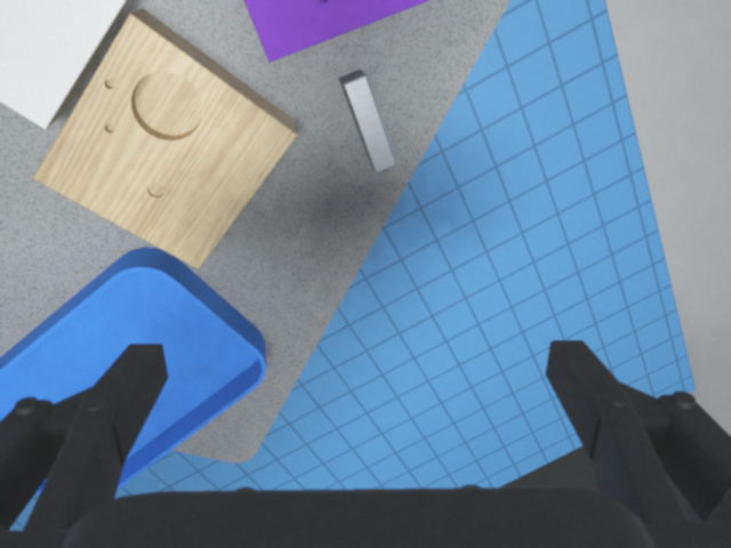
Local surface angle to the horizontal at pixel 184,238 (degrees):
0°
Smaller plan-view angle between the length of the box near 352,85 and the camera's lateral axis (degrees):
70°
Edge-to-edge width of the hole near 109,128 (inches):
0.2 inches
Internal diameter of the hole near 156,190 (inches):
0.3 inches
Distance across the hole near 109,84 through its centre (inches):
0.2 inches
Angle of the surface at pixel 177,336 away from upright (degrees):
90°
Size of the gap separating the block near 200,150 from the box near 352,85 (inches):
1.3 inches
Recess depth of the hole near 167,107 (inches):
0.4 inches
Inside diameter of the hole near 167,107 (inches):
1.3 inches
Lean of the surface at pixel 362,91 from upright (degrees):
89°
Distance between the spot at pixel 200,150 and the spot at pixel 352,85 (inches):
3.4 inches
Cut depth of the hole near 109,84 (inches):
0.2 inches
